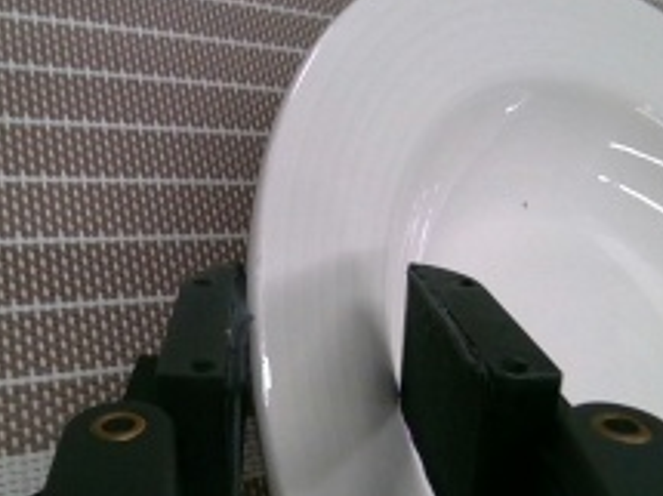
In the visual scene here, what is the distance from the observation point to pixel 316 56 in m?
0.112

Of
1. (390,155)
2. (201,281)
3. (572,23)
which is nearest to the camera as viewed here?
(201,281)

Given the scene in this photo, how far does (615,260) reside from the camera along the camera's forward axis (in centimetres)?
19.0

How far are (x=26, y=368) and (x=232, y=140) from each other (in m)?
0.068

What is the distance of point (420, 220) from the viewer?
0.141 metres

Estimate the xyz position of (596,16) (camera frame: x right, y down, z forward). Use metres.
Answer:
(0.069, -0.060, 0.185)

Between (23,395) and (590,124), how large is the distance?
0.501ft

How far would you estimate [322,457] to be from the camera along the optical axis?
3.29 inches

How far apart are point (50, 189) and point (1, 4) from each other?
4.3cm

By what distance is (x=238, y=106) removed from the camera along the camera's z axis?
0.156m

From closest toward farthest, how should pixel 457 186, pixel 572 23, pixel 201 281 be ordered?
pixel 201 281, pixel 457 186, pixel 572 23

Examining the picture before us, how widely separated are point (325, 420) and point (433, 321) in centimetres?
1.9

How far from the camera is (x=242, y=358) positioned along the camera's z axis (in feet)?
0.277

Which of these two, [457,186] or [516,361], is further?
[457,186]

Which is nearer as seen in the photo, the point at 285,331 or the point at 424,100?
the point at 285,331

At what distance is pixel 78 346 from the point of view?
115 mm

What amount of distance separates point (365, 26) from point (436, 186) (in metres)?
0.039

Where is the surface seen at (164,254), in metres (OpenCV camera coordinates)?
(-0.033, 0.001, 0.131)

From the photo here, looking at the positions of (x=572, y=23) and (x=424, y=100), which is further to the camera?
(x=572, y=23)

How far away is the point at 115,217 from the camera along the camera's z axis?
128 mm

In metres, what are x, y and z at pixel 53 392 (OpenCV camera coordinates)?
(-0.047, 0.025, 0.109)

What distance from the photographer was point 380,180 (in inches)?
4.39

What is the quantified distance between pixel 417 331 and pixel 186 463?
0.118 ft
